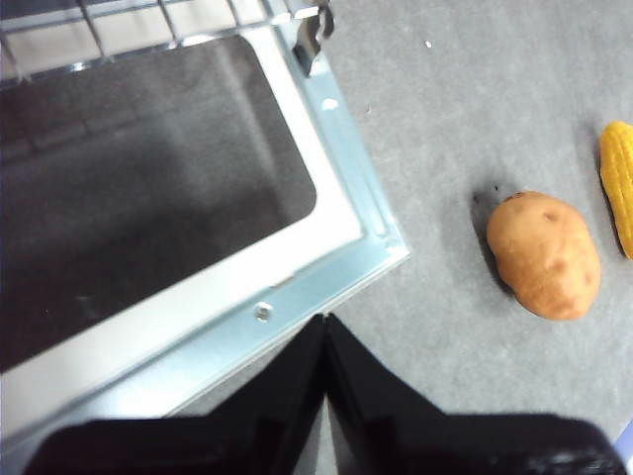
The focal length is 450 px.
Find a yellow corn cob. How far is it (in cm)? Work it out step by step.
Position in the image: (618, 182)
Opposite edges: (615, 121), (615, 232)
Apparent size = 232 - 121 = 111 px
True size ≈ 10.1 cm
Depth = focal length × true size / apparent size = 450 × 10.1 / 111 = 40.9 cm
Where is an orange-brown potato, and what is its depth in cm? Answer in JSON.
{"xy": [544, 255], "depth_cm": 28.9}
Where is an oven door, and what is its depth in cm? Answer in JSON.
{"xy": [298, 287], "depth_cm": 19.9}
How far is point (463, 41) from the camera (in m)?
0.33
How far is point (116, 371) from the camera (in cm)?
16.0
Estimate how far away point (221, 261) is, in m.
0.18
